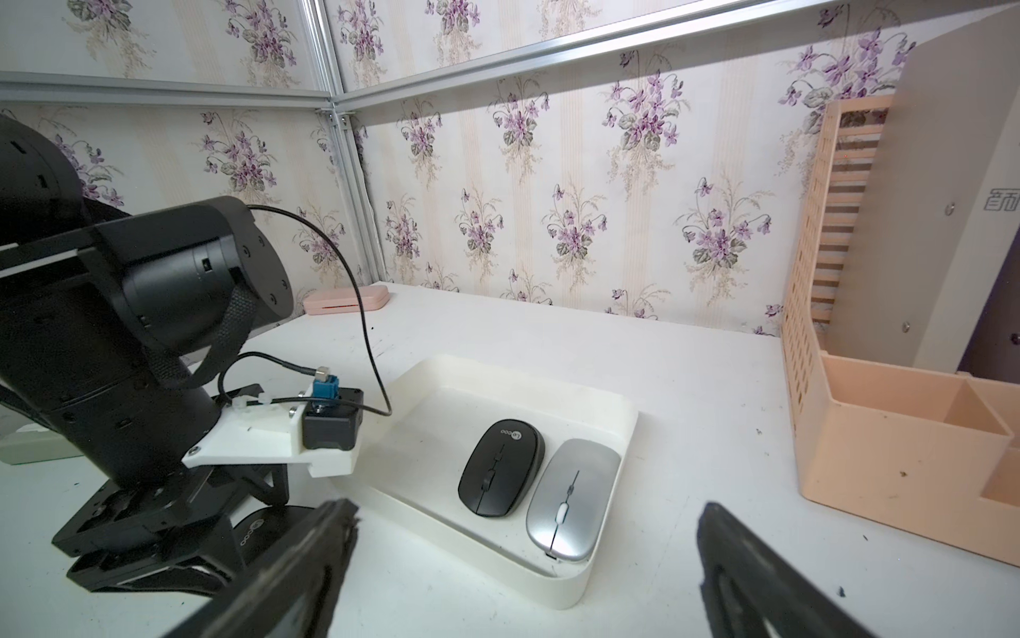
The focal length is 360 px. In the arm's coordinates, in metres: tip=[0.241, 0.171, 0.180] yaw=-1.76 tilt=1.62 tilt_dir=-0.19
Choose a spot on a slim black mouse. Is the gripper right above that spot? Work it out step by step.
Slim black mouse: pixel (504, 461)
Going straight down, the gripper lands: below the image
Offset right in the image: about -0.023 m
Offset up in the image: about 0.176 m
Image right, in the arm's axes = (cos(yaw), sin(yaw)) = (cos(-1.76), sin(-1.76)) = (-0.188, -0.982)
Image up, in the arm's axes = (-sin(yaw), cos(yaw)) = (0.982, -0.188)
Move = offset right * image right + offset up * image up = -0.023 * (-0.188, -0.982) + 0.176 * (0.982, -0.188) = (0.177, -0.011) m
Target = tip + move = (0.241, 0.171) + (0.177, -0.011) = (0.418, 0.160) m
Distance to move = sqrt(0.177^2 + (-0.011)^2) = 0.177 m
Lined up (within 0.02 m)? 0.177 >= 0.02, so no
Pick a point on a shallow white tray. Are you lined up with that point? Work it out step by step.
Shallow white tray: pixel (455, 395)
Going straight down, the gripper lands: below the image
Offset right in the image: about -0.093 m
Offset up in the image: about 0.311 m
Image right, in the arm's axes = (cos(yaw), sin(yaw)) = (cos(-1.76), sin(-1.76)) = (-0.188, -0.982)
Image up, in the arm's axes = (-sin(yaw), cos(yaw)) = (0.982, -0.188)
Move = offset right * image right + offset up * image up = -0.093 * (-0.188, -0.982) + 0.311 * (0.982, -0.188) = (0.323, 0.033) m
Target = tip + move = (0.241, 0.171) + (0.323, 0.033) = (0.564, 0.204) m
Distance to move = sqrt(0.323^2 + 0.033^2) = 0.325 m
Lined up (within 0.02 m)? 0.325 >= 0.02, so no
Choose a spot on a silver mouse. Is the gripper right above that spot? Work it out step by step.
Silver mouse: pixel (575, 486)
Going straight down, the gripper lands: below the image
Offset right in the image: about 0.035 m
Offset up in the image: about 0.156 m
Image right, in the arm's axes = (cos(yaw), sin(yaw)) = (cos(-1.76), sin(-1.76)) = (-0.188, -0.982)
Image up, in the arm's axes = (-sin(yaw), cos(yaw)) = (0.982, -0.188)
Move = offset right * image right + offset up * image up = 0.035 * (-0.188, -0.982) + 0.156 * (0.982, -0.188) = (0.147, -0.064) m
Target = tip + move = (0.241, 0.171) + (0.147, -0.064) = (0.388, 0.107) m
Distance to move = sqrt(0.147^2 + (-0.064)^2) = 0.160 m
Lined up (within 0.02 m)? 0.160 >= 0.02, so no
